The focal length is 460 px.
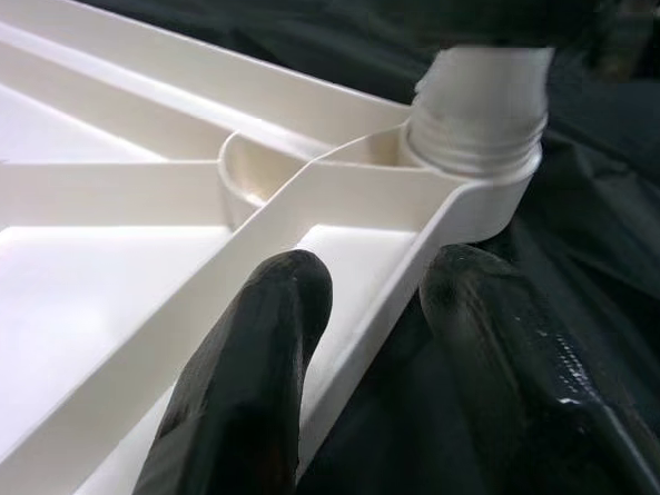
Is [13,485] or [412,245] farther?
[412,245]

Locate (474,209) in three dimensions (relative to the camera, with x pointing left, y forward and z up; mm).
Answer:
(-53, 165, 14)

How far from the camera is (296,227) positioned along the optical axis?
173mm

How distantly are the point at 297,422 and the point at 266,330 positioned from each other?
0.015 meters

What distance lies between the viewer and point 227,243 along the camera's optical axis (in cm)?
14.8

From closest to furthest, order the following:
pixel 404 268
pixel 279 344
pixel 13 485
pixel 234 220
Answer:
pixel 279 344 → pixel 13 485 → pixel 404 268 → pixel 234 220

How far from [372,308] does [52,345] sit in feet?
0.329

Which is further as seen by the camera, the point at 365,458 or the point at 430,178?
the point at 430,178

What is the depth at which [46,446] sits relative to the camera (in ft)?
0.337

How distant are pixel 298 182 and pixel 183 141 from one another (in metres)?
0.083

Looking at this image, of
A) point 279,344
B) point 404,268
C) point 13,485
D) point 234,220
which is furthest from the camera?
point 234,220

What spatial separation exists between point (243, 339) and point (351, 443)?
0.065 m

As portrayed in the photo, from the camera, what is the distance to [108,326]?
0.478 ft

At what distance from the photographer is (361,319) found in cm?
12.4

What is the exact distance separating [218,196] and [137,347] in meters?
0.069

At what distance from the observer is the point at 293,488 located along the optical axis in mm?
67

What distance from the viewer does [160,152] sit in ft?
0.748

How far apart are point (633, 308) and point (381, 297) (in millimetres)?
91

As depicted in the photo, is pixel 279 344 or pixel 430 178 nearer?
pixel 279 344

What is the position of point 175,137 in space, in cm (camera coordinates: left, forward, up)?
(7.5, 22.1, 5.4)

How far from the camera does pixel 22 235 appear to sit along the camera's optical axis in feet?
0.585

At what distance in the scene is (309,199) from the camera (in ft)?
0.569

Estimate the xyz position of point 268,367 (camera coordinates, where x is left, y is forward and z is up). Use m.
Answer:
(0.008, 0.061, -0.016)
